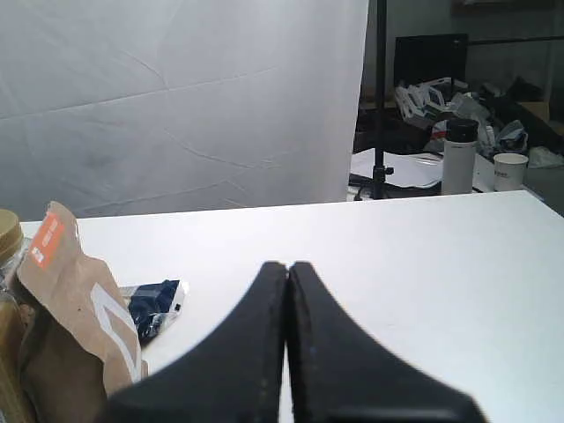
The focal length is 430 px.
- Camera-to-pixel (503, 291) range? No need to be exact.
- Around 470 mm
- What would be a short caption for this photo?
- White table with items at its edges
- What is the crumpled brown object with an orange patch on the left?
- It looks like a brown paper bag.
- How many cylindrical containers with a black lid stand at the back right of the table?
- There is one.
